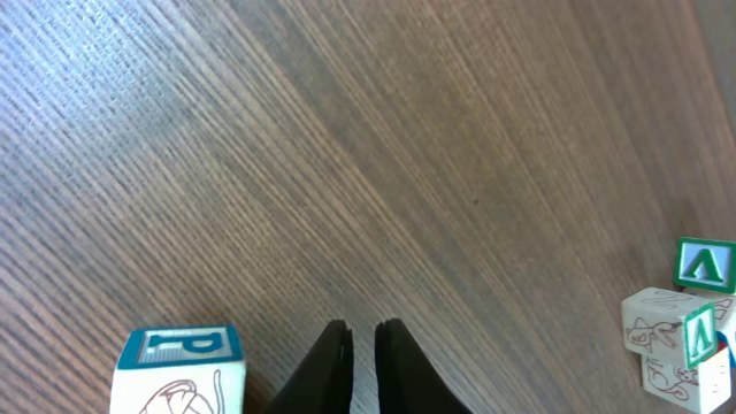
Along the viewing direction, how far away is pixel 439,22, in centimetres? 15.1cm from the camera.
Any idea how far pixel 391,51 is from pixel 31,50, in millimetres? Around 109mm, point to point.
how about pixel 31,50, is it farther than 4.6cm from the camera Yep
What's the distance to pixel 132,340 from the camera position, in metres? Close to 0.102m.
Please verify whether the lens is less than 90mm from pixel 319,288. Nope
